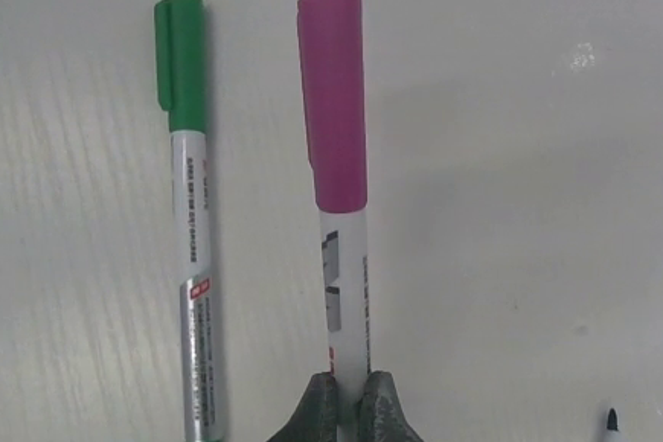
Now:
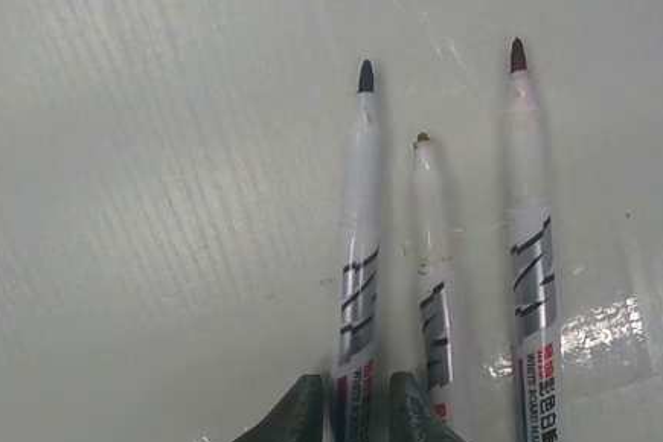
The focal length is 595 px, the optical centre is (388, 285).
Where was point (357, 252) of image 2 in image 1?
out of view
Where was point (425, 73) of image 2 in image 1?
[639, 417]
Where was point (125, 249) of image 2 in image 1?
out of view
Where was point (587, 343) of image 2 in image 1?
out of view
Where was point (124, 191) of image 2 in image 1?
out of view
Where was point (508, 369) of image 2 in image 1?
out of view
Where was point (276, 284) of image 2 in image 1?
out of view
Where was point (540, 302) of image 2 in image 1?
out of view
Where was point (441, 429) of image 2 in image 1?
on the gripper
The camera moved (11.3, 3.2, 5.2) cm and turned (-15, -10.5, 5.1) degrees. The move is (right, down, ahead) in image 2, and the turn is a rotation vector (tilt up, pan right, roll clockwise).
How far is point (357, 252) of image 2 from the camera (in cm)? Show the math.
In image 1: out of view, so can't triangulate
Depth by eye ~ 14.2 cm
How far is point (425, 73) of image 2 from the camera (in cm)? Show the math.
In image 1: (639, 417)
Lens distortion: small
Corrected for the turn = (639, 417) rotated by (15, 10.5, -5.1) degrees = (778, 234)
Disparity in x = 778 - 425 = 353 px
Pixels from centre = 778 - 388 = 390 px
Depth = (focal length * move right - pixels from centre * move ahead) / disparity = (595 * 11.3 - 390 * 5.2) / 353 = (6723.5 - 2028) / 353 = 4695.5 / 353 = 13.3 cm
